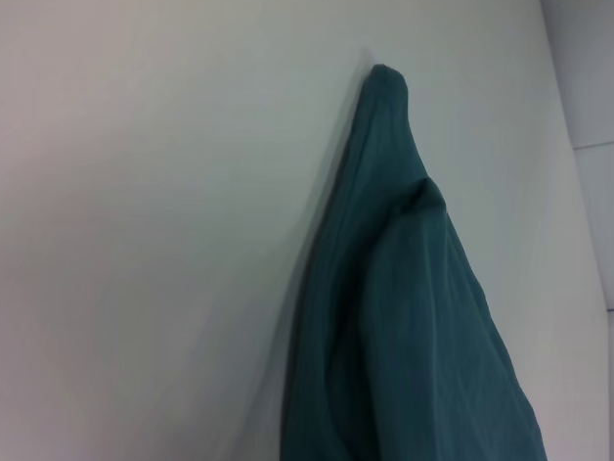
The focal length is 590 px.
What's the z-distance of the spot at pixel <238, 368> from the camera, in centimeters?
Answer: ~17.4 centimeters
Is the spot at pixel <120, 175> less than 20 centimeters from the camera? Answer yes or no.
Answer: yes
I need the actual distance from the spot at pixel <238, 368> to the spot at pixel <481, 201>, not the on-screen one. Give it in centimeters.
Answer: ~30.7 centimeters
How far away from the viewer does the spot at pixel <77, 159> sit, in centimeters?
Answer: ~13.3 centimeters
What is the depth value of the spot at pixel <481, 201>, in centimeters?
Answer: ~43.7 centimeters
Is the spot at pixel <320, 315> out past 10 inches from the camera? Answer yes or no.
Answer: no
